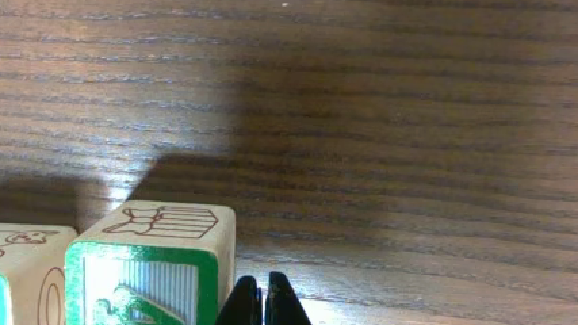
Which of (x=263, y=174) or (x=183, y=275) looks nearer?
(x=183, y=275)

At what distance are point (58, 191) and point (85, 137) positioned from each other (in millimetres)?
16

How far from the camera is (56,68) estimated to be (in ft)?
0.343

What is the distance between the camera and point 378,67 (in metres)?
0.106

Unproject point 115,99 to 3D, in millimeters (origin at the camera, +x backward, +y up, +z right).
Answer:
(-107, 16, -43)

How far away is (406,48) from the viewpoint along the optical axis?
0.344ft

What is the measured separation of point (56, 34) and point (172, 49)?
3.0 centimetres

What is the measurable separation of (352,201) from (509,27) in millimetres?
54

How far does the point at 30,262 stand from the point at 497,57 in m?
0.115

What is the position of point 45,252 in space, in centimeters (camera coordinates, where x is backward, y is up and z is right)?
(-9.6, -2.1, -5.6)

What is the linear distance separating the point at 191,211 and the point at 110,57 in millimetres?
43

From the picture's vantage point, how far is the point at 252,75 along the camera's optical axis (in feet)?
0.346

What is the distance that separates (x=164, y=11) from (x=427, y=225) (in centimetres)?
8.3

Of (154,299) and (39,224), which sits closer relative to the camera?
(154,299)

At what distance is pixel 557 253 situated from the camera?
114 mm

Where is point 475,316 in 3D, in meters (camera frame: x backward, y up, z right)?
(-0.116, -0.039, 0.047)

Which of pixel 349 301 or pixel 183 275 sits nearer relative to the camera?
pixel 183 275

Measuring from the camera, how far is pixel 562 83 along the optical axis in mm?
107

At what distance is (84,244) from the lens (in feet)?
0.270

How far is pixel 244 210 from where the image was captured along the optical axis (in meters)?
0.111

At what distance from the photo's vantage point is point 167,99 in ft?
0.348
